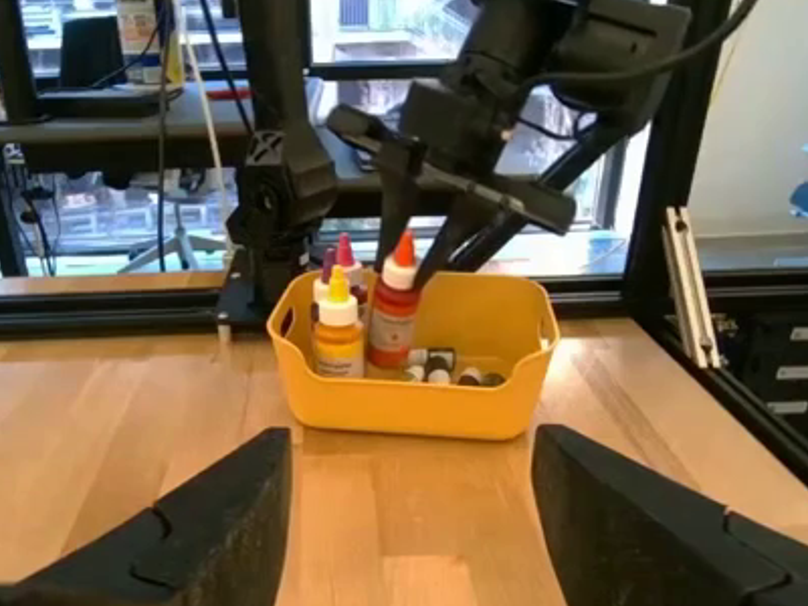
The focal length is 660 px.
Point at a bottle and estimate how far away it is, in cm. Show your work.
Position in the image: (396, 299)
Opposite edges: (382, 367), (409, 230)
Size in pixels = sqrt((409 - 382)^2 + (367 - 230)^2) = 140 px
True size: about 10.6 cm
Distance = focal length * true size / size in pixels = 660 * 10.6 / 140 = 50.0 cm
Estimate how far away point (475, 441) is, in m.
0.477
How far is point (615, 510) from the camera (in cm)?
7.9
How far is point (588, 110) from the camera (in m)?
0.421
